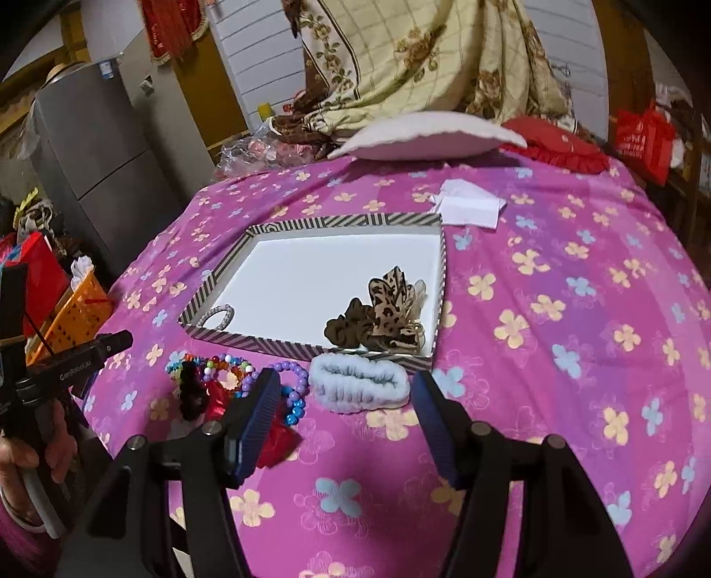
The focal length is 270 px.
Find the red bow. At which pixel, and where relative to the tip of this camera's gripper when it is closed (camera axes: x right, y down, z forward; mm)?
[278, 439], offset (-55, 77, 76)

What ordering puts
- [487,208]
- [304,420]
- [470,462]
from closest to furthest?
1. [470,462]
2. [304,420]
3. [487,208]

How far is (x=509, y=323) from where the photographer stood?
241mm

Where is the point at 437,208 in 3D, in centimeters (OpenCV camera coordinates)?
(15.2, -15.5, 40.3)

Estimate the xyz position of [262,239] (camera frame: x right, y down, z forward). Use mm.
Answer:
(-150, -119, 480)

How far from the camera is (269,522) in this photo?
172mm

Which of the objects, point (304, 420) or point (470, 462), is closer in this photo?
point (470, 462)

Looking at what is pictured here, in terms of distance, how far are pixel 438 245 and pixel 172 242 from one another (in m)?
0.702

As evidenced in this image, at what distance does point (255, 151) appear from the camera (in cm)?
94.3

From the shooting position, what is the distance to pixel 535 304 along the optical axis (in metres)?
0.252

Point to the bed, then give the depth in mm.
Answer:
(556, 337), 218 mm

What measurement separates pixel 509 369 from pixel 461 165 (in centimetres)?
49.7

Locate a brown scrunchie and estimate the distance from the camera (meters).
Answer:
(344, 328), 0.276 meters

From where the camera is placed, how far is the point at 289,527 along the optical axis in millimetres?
167

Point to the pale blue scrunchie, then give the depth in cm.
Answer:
[360,384], 20.3 cm

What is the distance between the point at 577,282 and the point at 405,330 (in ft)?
0.847

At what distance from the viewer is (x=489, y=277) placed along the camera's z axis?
281 mm

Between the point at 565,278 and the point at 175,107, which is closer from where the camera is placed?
the point at 565,278

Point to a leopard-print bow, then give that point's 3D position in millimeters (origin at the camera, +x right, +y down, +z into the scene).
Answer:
[391,307], at (38, 3, 211)

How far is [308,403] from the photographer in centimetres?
24.8

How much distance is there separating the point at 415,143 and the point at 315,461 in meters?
0.574

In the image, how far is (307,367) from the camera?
10.88 inches
